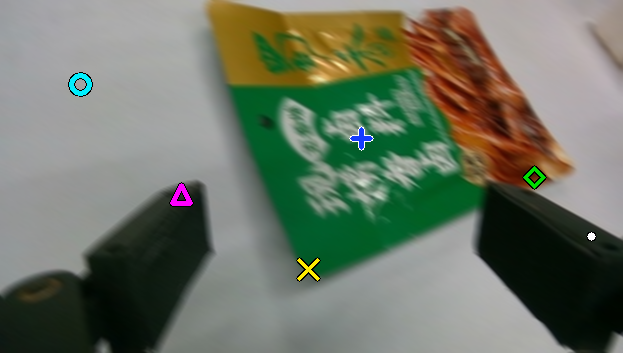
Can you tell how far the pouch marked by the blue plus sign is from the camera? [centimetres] Approximately 17.9 cm.
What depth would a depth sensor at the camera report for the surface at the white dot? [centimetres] Approximately 6.6 cm.
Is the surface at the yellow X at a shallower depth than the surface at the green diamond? Yes.
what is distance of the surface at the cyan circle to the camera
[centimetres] Approximately 15.1 cm.
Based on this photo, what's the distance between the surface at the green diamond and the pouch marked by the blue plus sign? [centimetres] Approximately 12.7 cm.
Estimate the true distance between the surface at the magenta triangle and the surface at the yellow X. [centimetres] Approximately 7.2 cm.
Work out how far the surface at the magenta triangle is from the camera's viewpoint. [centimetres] Approximately 8.3 cm.
